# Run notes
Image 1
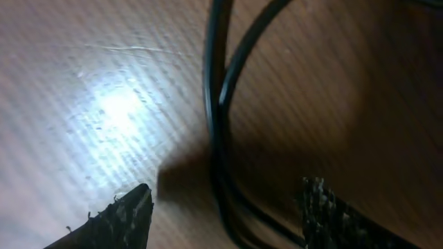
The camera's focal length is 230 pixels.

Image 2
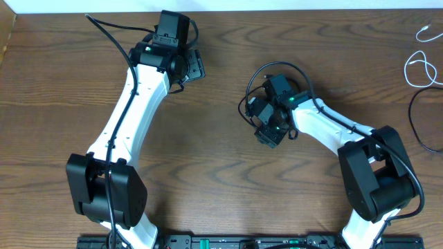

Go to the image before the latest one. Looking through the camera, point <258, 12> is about 8.2 cm away.
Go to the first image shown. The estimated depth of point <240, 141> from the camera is 9.5 cm.
